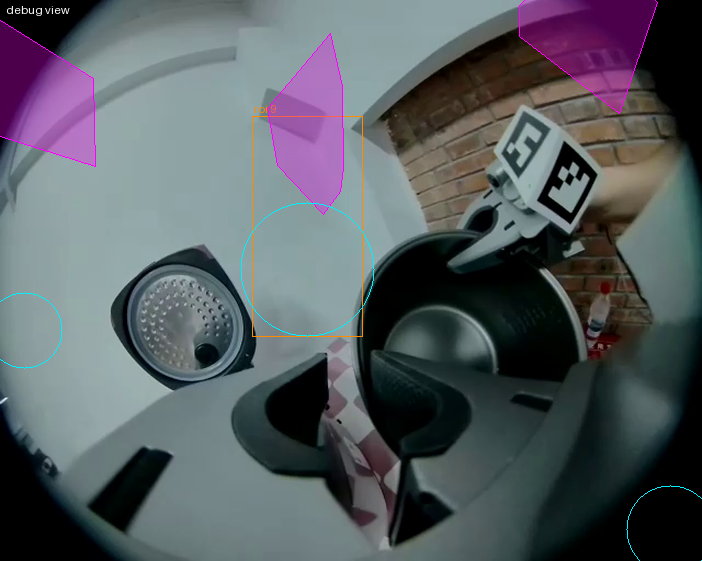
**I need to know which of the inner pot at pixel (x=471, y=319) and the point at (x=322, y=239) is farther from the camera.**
The point at (x=322, y=239).

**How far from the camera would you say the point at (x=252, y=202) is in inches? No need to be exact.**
Roughly 17 in.

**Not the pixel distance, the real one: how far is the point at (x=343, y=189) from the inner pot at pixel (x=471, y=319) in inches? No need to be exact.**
Roughly 22 in.

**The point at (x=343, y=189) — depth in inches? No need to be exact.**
Roughly 22 in.

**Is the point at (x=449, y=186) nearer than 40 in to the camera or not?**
Yes.

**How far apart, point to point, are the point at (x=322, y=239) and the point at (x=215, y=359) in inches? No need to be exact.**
Roughly 18 in.

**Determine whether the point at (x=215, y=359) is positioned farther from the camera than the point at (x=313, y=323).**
No.

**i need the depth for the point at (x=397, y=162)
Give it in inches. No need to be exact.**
Roughly 22 in.

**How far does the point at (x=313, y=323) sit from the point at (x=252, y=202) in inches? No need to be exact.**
Roughly 18 in.

